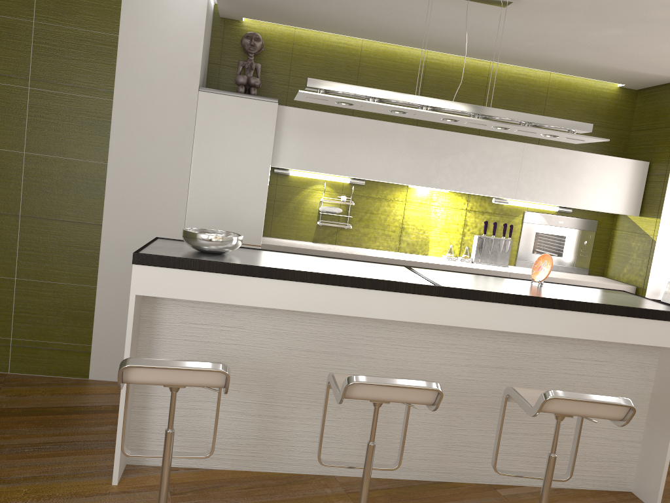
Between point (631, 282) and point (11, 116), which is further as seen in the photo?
point (631, 282)

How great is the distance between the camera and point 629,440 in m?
3.40

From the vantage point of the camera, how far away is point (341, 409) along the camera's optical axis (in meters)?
3.12

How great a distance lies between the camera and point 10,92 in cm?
372

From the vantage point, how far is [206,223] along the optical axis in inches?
158

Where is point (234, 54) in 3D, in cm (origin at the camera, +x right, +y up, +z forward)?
(-75, 147, 433)

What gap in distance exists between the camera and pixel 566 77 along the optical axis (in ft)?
15.5

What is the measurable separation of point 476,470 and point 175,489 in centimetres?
165

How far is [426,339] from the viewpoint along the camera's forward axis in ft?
10.3

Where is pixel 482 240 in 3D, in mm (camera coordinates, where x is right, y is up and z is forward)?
(1181, 86, 4644)

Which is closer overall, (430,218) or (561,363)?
(561,363)

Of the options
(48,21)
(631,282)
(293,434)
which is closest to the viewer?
(293,434)

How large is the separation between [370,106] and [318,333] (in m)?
1.21

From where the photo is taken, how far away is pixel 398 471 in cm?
322

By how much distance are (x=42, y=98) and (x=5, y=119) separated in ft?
0.88

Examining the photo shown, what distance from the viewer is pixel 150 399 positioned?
9.73 ft

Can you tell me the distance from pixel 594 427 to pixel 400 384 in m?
1.75

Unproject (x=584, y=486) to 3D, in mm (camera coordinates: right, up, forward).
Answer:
(1461, -1373, 3395)

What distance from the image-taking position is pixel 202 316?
2947 millimetres

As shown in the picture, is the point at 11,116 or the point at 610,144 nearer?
the point at 11,116

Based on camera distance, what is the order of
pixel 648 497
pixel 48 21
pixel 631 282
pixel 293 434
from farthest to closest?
pixel 631 282, pixel 48 21, pixel 648 497, pixel 293 434

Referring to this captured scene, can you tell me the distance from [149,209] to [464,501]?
2669 mm

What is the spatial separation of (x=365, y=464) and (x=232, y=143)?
2361 millimetres
